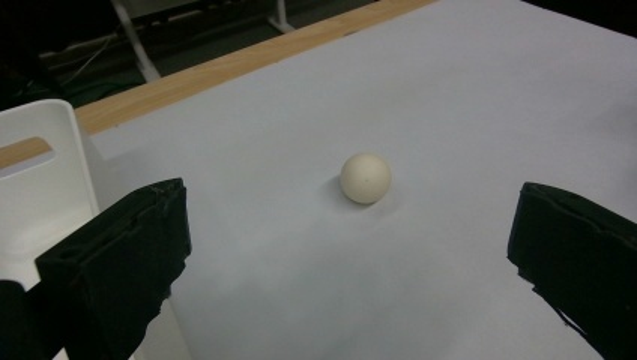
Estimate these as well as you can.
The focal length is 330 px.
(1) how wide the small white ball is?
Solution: 3.9 centimeters
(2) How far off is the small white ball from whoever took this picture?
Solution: 24.3 centimeters
